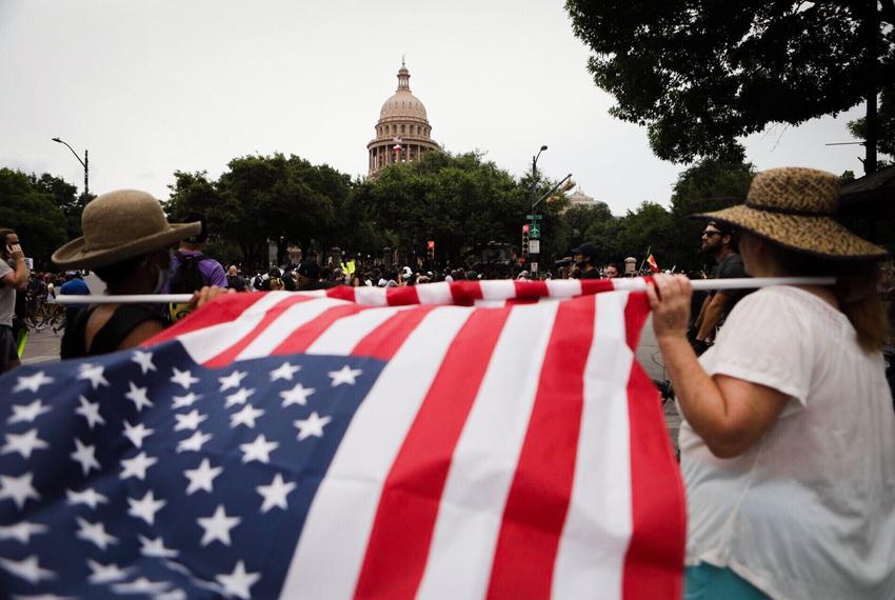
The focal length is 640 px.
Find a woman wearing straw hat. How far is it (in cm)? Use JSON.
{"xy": [122, 270], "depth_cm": 163.4}
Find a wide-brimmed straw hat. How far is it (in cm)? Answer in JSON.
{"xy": [798, 214], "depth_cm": 136.7}
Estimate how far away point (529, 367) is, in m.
1.353
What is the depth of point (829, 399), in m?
1.292
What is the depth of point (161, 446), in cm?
133.5
